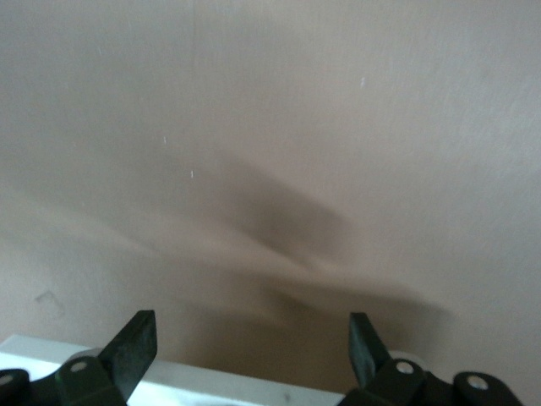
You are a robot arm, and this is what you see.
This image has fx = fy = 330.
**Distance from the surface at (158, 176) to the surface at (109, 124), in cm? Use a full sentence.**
In the real scene, the surface at (109, 124) and the surface at (158, 176) are separated by 4.2cm, point to point.

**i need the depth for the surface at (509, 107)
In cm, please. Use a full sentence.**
From the viewpoint of this photo, the surface at (509, 107) is 15.8cm away.

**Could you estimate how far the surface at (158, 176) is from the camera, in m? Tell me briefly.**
The surface at (158, 176) lies at roughly 0.205m from the camera.

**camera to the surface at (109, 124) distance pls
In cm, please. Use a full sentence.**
From the viewpoint of this photo, the surface at (109, 124) is 19.8cm away.

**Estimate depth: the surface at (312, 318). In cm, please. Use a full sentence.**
In this image, the depth of the surface at (312, 318) is roughly 22.4cm.

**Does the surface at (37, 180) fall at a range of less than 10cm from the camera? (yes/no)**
no

